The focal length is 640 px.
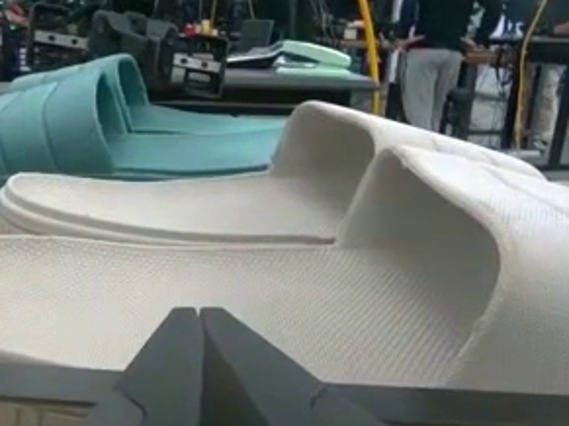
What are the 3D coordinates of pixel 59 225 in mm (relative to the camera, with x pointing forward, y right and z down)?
(206, -76, 4)

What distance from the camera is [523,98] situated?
4.904 m

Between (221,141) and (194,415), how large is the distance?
315mm

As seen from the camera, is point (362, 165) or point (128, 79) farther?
point (128, 79)

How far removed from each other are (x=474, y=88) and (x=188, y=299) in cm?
491.1

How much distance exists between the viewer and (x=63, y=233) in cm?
20.4

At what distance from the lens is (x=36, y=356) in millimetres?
141

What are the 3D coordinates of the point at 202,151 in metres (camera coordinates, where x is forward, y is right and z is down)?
(0.344, -0.045, -0.033)

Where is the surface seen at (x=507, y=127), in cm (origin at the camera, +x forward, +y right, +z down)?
(496.3, 154.1, -60.6)

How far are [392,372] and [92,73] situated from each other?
0.238 meters

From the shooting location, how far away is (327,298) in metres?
0.189

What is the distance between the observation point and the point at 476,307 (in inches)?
6.69

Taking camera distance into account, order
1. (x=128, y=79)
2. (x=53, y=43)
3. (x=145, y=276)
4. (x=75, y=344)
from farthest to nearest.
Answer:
(x=53, y=43) → (x=128, y=79) → (x=145, y=276) → (x=75, y=344)

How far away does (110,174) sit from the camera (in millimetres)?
295

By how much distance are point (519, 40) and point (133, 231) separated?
15.926 ft

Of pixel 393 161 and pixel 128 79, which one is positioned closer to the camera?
pixel 393 161

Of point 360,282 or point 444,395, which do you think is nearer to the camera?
point 444,395

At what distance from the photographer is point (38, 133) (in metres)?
0.292

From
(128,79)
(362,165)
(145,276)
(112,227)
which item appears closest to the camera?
(145,276)

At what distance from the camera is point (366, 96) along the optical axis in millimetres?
1120

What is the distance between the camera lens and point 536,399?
130mm

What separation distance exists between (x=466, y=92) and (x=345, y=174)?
481.6 cm

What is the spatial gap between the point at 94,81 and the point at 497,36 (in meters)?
4.788
